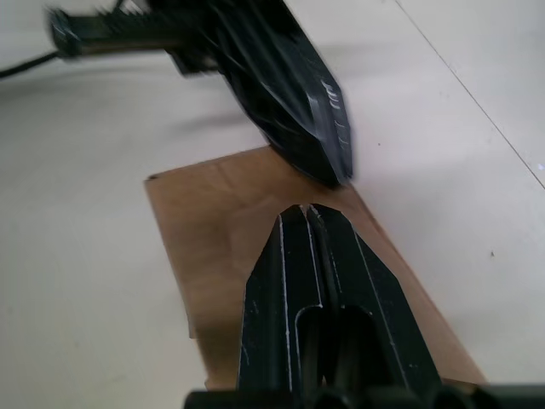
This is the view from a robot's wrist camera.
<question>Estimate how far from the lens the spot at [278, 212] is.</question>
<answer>11.0 cm</answer>
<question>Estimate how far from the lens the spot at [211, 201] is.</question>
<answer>10.8 cm</answer>
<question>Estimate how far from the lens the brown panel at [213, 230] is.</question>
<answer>10.4 cm</answer>
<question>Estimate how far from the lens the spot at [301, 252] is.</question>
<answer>7.2 cm</answer>
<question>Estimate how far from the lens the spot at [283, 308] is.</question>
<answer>5.9 cm</answer>
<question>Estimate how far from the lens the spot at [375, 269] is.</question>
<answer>6.8 cm</answer>
